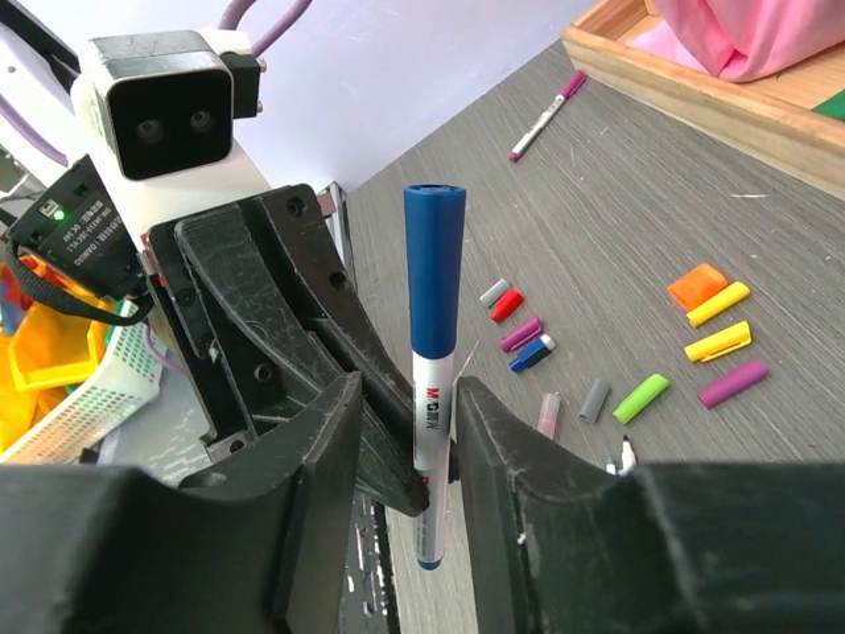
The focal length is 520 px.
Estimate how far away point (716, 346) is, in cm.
34.2
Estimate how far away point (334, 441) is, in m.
0.10
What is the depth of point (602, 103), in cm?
57.0
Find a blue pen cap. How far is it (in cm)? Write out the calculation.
Position in the image: (436, 208)
Edges: (408, 272), (460, 272)
Size in pixels = 460 - 408 = 52 px
True size ≈ 1.1 cm
Distance = focal length · true size / size in pixels = 520 · 1.1 / 52 = 11.0 cm
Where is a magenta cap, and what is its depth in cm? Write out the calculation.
Position in the image: (749, 373)
Edges: (701, 401), (763, 365)
Size in pixels = √((763 - 701)² + (401 - 365)²) = 72 px
True size ≈ 4.3 cm
Distance = focal length · true size / size in pixels = 520 · 4.3 / 72 = 31.1 cm
